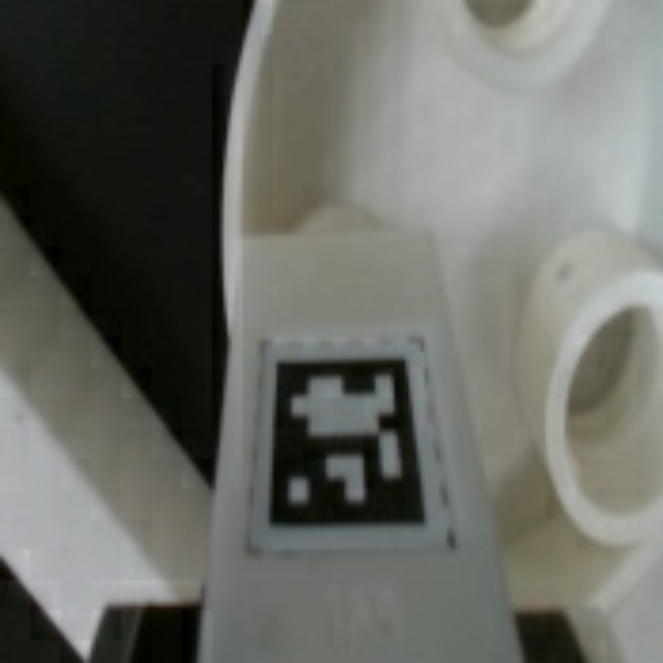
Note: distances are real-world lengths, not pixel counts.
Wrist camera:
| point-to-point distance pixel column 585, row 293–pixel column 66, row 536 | 0.108 m. |
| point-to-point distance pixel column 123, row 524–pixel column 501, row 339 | 0.086 m. |
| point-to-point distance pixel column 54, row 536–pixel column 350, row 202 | 0.073 m. |
